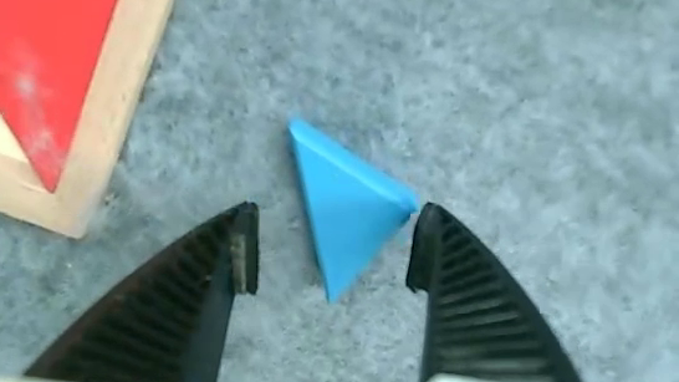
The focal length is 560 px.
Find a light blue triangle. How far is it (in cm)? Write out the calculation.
Pixel: (346, 203)
Edges: (304, 212), (408, 185)
Apparent size = sqrt((408 - 304)^2 + (212 - 185)^2) = 107 px
Real size ≈ 2.6 cm
Distance from the camera = focal length * real size / apparent size = 560 * 2.6 / 107 = 13.6 cm
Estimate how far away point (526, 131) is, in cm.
13.0
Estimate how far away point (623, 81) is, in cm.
12.7
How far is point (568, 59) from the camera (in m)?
0.125
